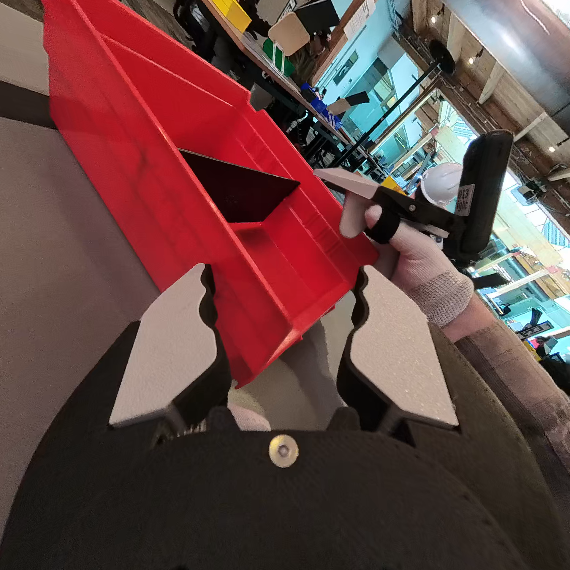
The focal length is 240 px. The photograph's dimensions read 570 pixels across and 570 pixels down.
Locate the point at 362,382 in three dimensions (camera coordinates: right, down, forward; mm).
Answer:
(21, 27, 66)

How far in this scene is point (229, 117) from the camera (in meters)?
0.32

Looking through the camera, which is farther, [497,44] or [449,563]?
[497,44]

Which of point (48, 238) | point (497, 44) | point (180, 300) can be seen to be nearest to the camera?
point (180, 300)

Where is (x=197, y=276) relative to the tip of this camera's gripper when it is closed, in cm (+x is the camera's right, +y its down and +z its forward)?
(-4.1, 0.7, -3.2)

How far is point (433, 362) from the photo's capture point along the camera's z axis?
72mm

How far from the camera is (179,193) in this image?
13.5cm

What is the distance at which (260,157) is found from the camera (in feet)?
1.04

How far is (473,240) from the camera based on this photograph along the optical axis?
0.24m

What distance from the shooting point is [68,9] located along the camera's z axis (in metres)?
0.14

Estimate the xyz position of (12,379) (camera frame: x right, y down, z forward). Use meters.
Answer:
(-0.130, 0.045, 0.114)

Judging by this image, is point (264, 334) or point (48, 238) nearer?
point (264, 334)

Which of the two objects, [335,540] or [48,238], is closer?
[335,540]

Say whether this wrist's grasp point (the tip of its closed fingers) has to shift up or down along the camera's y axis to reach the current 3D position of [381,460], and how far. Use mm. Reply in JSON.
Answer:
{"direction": "down", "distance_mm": 46}

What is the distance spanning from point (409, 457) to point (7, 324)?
185 mm

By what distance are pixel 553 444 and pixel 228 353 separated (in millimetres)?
347

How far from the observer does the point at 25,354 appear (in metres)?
0.12

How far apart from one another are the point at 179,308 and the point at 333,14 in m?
2.55

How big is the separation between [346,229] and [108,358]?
0.765 feet

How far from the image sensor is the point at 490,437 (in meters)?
0.06

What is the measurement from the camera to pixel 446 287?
242 mm

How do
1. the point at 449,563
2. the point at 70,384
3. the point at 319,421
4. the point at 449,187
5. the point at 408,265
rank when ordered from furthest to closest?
the point at 449,187
the point at 408,265
the point at 319,421
the point at 70,384
the point at 449,563

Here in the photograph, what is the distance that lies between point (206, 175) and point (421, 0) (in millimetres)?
7872

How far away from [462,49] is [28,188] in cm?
771.3

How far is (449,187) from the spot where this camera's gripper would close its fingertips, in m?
1.41

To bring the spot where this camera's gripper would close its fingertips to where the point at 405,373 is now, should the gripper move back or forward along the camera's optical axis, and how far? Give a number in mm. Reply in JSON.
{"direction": "back", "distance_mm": 74}

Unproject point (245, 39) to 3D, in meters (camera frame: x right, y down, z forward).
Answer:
(-0.285, -1.797, 1.747)
